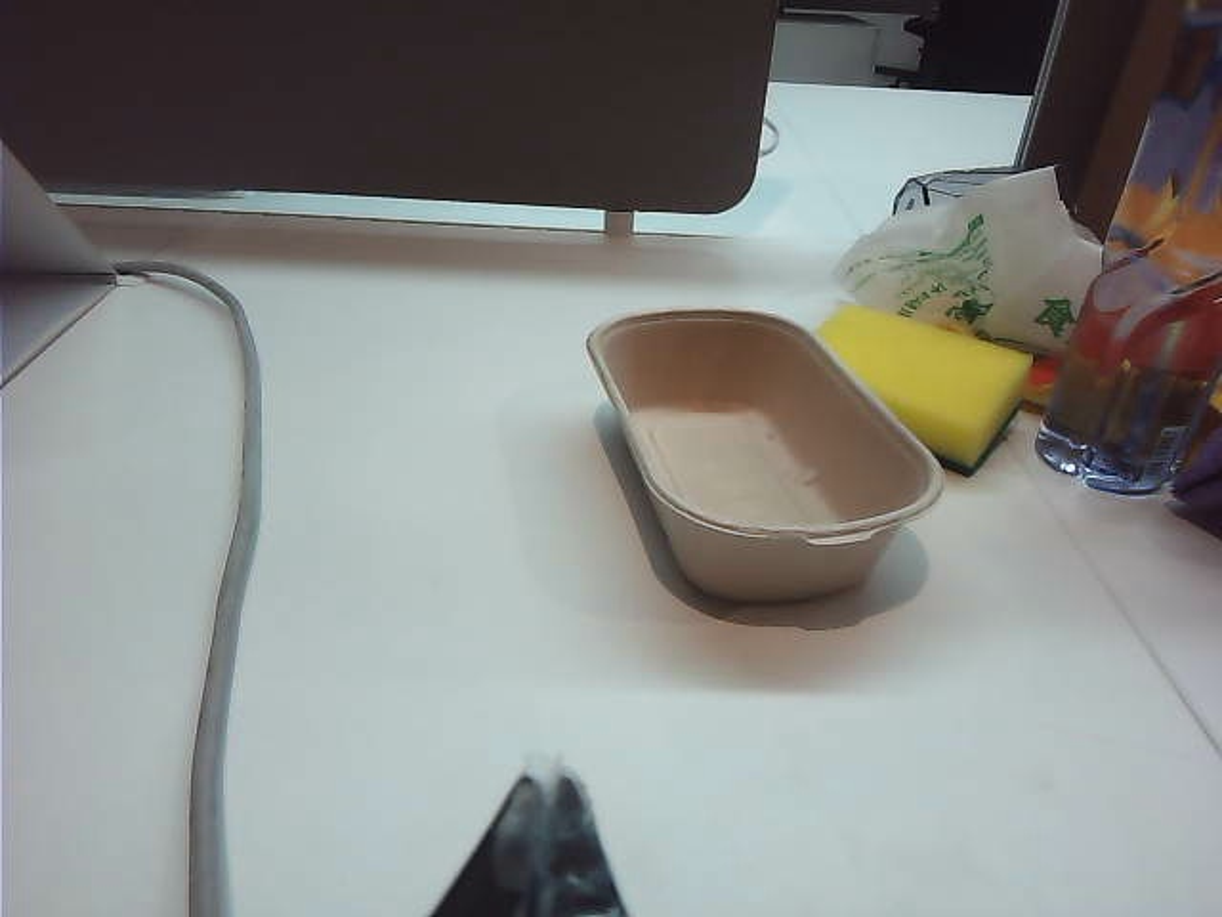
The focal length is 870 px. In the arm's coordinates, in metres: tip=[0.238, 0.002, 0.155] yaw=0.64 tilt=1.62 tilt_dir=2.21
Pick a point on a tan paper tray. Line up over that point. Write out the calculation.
Tan paper tray: pixel (753, 449)
Going straight down, the gripper lands: below the picture
Error right in the picture ≈ 0.064 m
Error up in the picture ≈ 0.308 m
Picture right, in the arm's axes = (cos(yaw), sin(yaw)) = (cos(0.64), sin(0.64)) = (0.802, 0.597)
Picture up, in the arm's axes = (-sin(yaw), cos(yaw)) = (-0.597, 0.802)
Move = error right · picture right + error up · picture up = 0.064 · (0.802, 0.597) + 0.308 · (-0.597, 0.802) = (-0.133, 0.285) m
New position = tip + move = (0.238, 0.002) + (-0.133, 0.285) = (0.105, 0.287) m
Length of the move = √((-0.133)² + 0.285²) = 0.315 m
Lined up already (within 0.02 m)? 0.315 ≥ 0.02, so no
